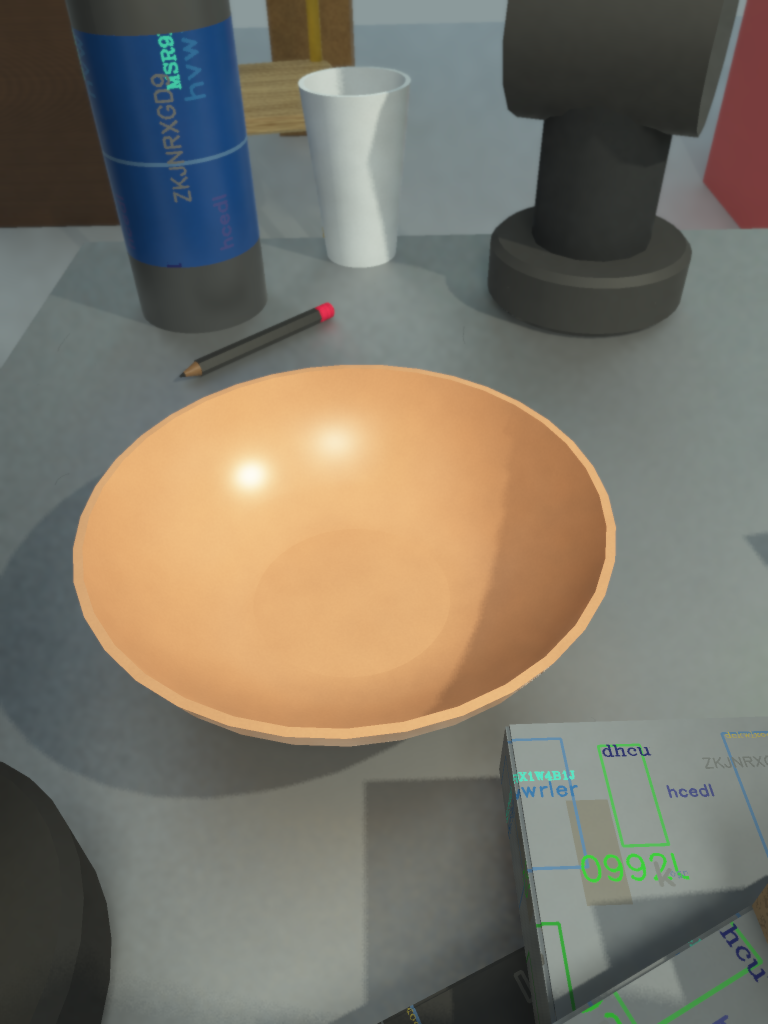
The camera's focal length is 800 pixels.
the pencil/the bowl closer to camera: The bowl
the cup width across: 5.4 cm
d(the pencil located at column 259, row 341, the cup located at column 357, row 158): 12.7 cm
